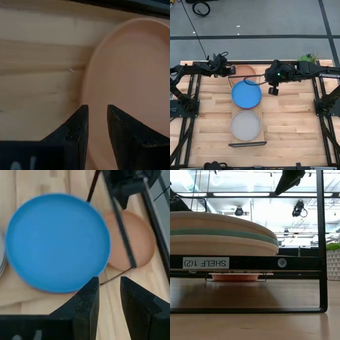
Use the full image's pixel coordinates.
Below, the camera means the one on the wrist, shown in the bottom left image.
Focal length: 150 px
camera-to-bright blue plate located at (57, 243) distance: 12.1 inches
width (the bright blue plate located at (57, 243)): 7.7 inches
